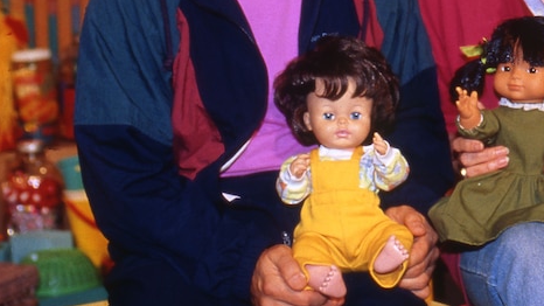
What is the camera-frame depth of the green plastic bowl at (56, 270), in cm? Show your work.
Edge pixels: (22, 261), (92, 262)
Actual span parallel to the image plane ≈ 19.6 cm
Span in the image = √((92 - 22)² + (262 - 261)²) = 70 px
Focal length ≈ 1130 px
Distance from the camera = focal length · actual span / span in the image = 1130 · 19.6 / 70 = 316.4 cm
